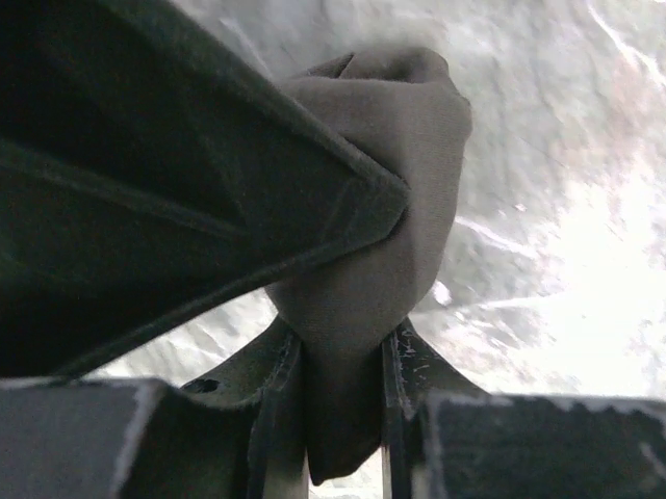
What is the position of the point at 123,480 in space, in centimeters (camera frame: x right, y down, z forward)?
(-1.4, 1.5, 3.1)

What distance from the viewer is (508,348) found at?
0.494ft

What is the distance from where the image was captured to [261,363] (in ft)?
0.295

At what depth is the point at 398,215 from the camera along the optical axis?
101mm

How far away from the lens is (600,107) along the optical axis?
12.4 centimetres

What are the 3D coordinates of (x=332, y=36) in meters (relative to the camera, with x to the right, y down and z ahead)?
(0.000, -0.063, 0.134)

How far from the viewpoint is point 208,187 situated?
7.0 cm

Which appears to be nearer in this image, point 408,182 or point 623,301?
point 408,182

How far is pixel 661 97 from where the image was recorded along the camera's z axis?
0.120 meters

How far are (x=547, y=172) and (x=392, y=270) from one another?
0.213ft

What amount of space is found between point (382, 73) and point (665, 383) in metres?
0.140

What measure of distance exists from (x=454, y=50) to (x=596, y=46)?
0.040m

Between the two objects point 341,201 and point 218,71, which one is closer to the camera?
point 218,71

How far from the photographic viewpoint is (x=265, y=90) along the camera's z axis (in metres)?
0.068

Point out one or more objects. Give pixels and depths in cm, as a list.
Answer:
- underwear (389, 155): 9.9 cm

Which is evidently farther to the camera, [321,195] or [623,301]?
[623,301]

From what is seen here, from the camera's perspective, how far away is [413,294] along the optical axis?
112 millimetres

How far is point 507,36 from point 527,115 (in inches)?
0.91
